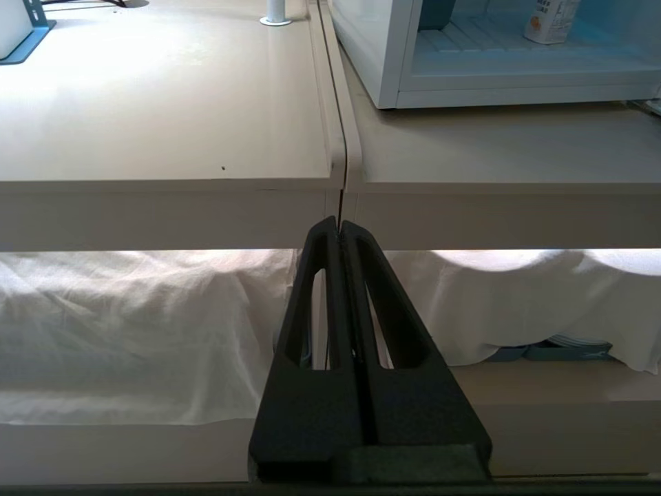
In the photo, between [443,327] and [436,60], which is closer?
[436,60]

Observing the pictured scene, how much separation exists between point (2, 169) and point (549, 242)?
23.20 inches

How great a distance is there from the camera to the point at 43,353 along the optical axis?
2.431 feet

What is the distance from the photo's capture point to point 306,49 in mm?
692

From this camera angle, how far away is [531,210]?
487 millimetres

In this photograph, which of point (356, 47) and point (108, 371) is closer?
point (356, 47)

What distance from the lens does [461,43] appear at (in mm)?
582

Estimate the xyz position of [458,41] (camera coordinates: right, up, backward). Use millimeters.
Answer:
(160, 262, -581)

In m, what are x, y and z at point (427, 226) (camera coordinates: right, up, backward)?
(0.104, 0.023, -0.494)

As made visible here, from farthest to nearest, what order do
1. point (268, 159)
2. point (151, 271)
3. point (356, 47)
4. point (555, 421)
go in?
point (555, 421) > point (151, 271) > point (356, 47) > point (268, 159)

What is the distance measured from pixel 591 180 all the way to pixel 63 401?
859 mm

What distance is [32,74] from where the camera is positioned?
590 mm

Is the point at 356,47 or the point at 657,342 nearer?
the point at 356,47

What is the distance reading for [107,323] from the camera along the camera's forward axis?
719 mm

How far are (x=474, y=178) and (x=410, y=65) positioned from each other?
145 millimetres

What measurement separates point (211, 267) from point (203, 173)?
30.6 centimetres

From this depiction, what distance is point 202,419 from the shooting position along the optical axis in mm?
769

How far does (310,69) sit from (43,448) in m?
0.862

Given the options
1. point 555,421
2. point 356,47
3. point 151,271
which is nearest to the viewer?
point 356,47

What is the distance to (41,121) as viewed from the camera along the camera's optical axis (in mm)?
496

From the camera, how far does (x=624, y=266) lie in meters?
0.738

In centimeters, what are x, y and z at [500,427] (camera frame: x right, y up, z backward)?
(32.9, -35.1, -89.0)

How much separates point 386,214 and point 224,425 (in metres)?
0.551
